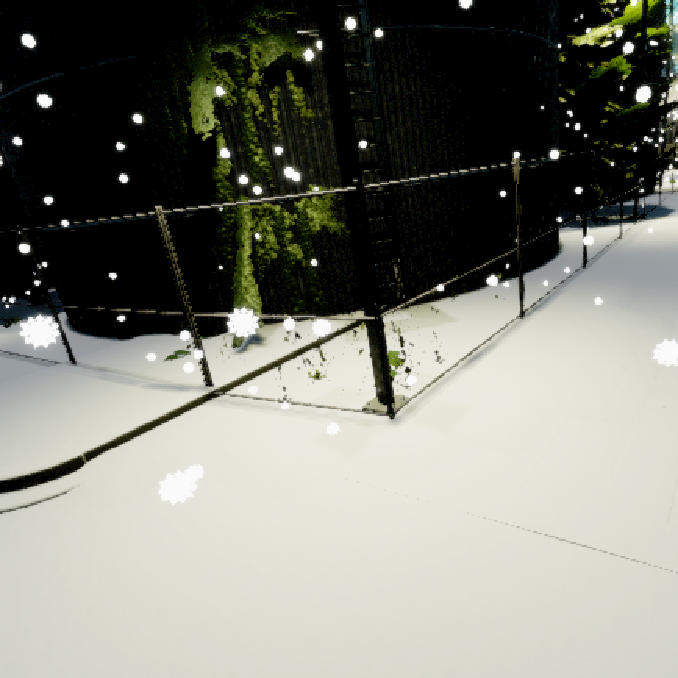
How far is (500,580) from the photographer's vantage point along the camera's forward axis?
12.9 ft

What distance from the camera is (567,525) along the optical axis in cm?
437

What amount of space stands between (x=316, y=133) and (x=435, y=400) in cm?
699

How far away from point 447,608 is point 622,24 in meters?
25.4

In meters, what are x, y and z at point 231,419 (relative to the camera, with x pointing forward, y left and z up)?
(7.88, 1.58, -1.27)

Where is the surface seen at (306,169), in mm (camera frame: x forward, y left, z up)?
(11506, 612, 3692)

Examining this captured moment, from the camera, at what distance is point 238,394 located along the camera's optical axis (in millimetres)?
8847

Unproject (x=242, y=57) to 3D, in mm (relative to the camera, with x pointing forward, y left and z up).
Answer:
(10577, 1788, 5498)

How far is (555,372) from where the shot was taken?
24.2ft

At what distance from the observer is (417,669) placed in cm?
335

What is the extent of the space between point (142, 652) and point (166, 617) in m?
0.32

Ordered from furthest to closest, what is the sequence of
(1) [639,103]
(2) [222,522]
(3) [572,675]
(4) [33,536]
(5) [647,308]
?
(1) [639,103]
(5) [647,308]
(4) [33,536]
(2) [222,522]
(3) [572,675]

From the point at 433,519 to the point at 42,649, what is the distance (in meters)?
3.51

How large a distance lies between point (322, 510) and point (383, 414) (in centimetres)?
191

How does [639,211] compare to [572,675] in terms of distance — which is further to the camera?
[639,211]

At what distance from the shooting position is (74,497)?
6.70 m

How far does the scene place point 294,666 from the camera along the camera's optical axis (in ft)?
11.8

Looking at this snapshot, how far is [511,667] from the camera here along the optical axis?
3.20 m

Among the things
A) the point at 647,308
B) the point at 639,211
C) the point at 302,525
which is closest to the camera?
the point at 302,525

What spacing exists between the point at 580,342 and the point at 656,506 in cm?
448

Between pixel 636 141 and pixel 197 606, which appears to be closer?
pixel 197 606

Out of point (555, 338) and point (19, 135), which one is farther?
point (19, 135)

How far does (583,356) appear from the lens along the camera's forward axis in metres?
7.76
